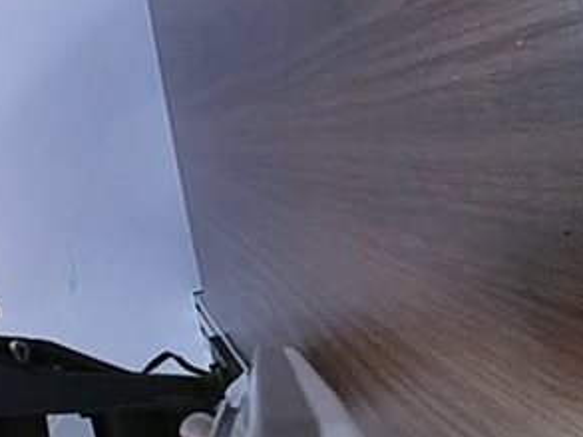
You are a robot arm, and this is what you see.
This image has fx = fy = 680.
From the viewpoint of this photo, the spot at pixel <538, 8> is 0.131 meters away.
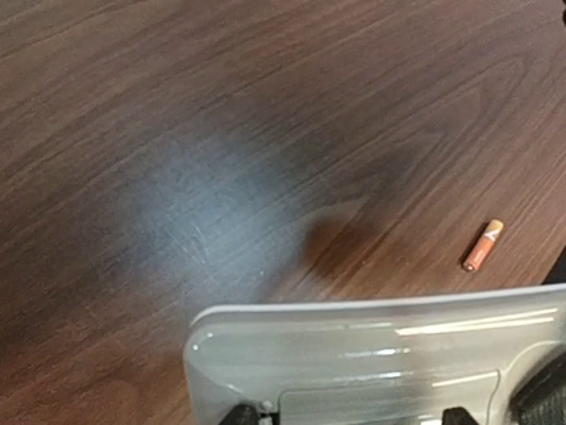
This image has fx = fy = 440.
From the viewpoint of this photo, the spot at pixel <103, 36> is 0.261 meters away.
